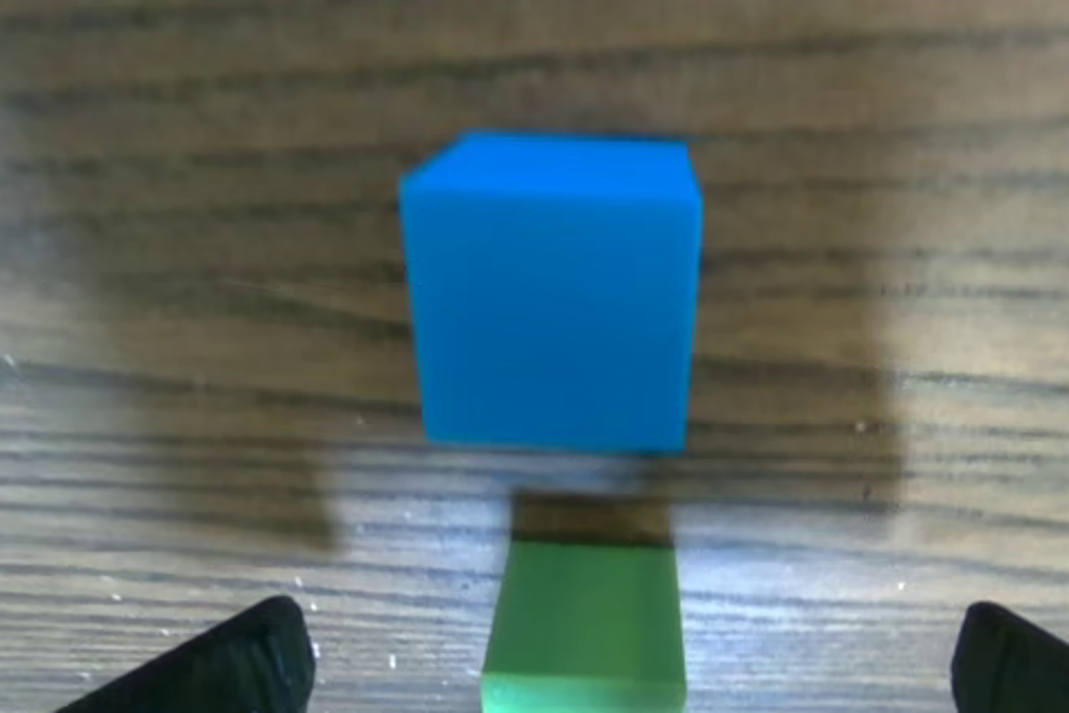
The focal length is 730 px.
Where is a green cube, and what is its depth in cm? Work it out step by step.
Pixel: (581, 676)
Endpoints: (484, 667), (683, 667)
Size in the image = 683 - 484 = 199 px
Actual size ≈ 2.6 cm
Distance = focal length · actual size / size in the image = 730 · 2.6 / 199 = 9.5 cm
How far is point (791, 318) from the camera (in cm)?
9.8
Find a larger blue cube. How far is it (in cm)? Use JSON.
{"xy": [553, 219], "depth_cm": 6.4}
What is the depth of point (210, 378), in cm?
10.1
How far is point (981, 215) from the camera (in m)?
0.09
